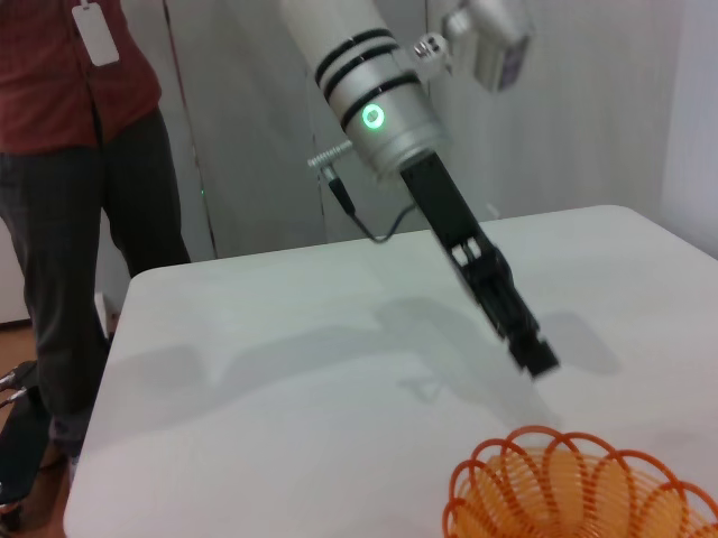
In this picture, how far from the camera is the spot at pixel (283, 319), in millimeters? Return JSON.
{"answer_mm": 656}
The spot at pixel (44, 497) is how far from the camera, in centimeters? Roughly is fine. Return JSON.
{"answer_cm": 122}
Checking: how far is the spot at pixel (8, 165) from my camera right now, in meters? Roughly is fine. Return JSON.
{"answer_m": 0.95}
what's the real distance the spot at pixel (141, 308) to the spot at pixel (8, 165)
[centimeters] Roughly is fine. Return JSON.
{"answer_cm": 41}
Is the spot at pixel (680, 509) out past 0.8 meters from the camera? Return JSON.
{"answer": false}
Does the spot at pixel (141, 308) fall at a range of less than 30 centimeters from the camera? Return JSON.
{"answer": false}
